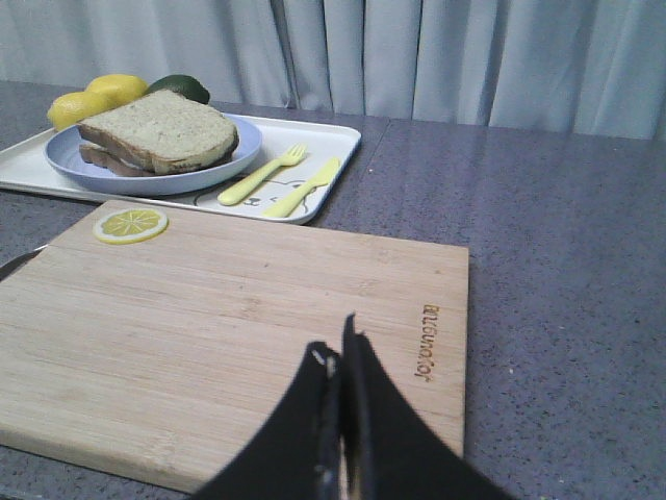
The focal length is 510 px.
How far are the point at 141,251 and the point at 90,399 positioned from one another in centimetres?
14.9

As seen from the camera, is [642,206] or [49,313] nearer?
[49,313]

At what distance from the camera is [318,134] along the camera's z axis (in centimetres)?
67.9

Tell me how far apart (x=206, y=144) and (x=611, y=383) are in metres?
0.394

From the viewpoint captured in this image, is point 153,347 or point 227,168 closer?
point 153,347

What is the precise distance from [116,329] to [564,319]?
0.307 meters

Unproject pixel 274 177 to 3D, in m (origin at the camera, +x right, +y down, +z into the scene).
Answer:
(-0.061, -0.067, 0.565)

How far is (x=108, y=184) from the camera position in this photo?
485mm

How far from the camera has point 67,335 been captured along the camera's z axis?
324mm

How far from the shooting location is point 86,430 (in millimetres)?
264

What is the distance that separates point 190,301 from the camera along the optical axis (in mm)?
354

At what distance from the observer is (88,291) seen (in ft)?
1.189

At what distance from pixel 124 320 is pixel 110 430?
8.8cm

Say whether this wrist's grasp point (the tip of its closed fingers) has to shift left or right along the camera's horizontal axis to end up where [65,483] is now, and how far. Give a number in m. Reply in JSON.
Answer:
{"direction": "left", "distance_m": 0.134}

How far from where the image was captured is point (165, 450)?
254mm

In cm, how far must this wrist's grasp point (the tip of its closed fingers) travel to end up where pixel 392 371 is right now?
19.3

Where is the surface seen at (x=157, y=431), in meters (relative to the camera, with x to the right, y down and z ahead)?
(-0.088, 0.099, 0.264)

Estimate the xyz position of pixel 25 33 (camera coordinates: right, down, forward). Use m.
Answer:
(-0.496, -0.332, 0.842)

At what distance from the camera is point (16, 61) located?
0.874 metres

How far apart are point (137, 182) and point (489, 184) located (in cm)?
36.5

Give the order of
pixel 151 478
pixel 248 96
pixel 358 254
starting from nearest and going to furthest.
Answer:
pixel 151 478 < pixel 358 254 < pixel 248 96

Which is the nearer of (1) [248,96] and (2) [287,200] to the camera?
(2) [287,200]

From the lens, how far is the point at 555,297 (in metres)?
0.391

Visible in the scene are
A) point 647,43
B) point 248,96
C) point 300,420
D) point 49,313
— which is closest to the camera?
point 300,420

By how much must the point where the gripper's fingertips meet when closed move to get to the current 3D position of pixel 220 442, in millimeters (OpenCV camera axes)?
(-58, 70, 142)

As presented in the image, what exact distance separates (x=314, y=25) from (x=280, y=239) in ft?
1.383

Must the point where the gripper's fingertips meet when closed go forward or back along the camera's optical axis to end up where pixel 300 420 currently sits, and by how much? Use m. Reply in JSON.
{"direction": "back", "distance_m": 0.036}
